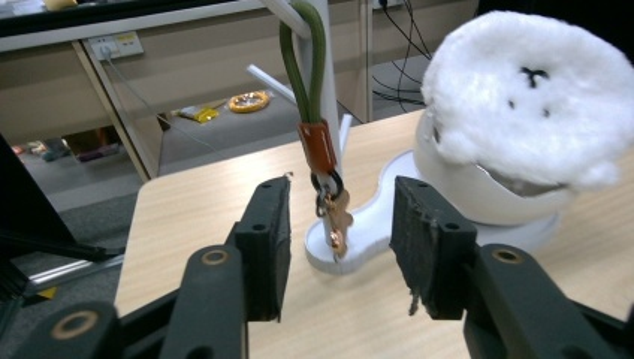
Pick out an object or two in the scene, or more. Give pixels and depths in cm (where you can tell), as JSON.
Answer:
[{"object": "small gold keychain charm", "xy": [337, 220], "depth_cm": 23.6}, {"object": "green cord", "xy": [302, 68]}]

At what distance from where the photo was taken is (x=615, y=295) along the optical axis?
237 mm

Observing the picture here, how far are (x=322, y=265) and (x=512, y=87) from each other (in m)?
0.202

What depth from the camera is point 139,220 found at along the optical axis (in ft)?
1.186

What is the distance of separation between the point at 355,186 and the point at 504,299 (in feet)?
1.045

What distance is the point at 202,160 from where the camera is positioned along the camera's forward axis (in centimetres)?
169.8

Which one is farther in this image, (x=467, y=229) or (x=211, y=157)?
(x=211, y=157)

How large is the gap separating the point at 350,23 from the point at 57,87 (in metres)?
1.270

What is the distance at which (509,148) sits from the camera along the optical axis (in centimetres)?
22.7

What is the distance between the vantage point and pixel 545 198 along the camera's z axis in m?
0.229

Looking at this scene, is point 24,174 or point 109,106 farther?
point 109,106

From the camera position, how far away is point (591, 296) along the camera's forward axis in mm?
238

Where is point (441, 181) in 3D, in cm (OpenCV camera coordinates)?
(9.9, 0.1, 25.8)

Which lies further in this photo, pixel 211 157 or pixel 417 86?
pixel 417 86

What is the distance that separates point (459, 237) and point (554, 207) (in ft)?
0.710

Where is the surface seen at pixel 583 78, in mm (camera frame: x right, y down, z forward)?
(196, -74, 236)

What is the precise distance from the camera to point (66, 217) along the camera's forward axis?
143.0cm

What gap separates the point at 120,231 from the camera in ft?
4.348
